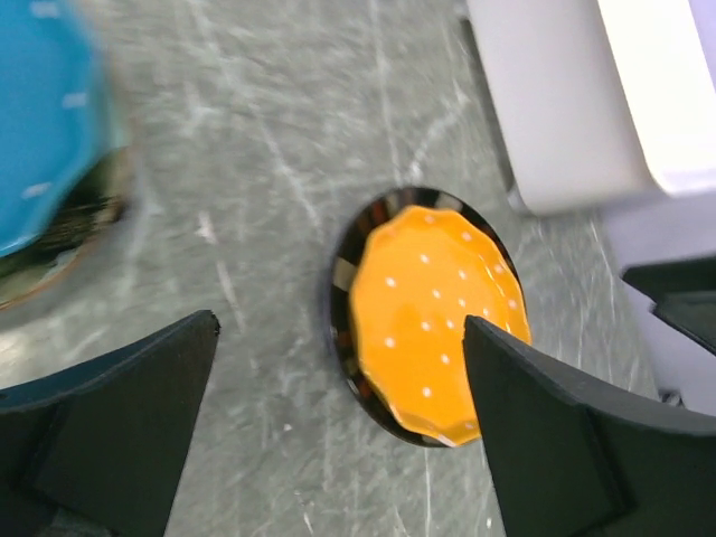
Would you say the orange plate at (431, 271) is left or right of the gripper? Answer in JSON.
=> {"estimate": "right"}
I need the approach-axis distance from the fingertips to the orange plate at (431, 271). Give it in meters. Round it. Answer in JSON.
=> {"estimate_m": 0.16}
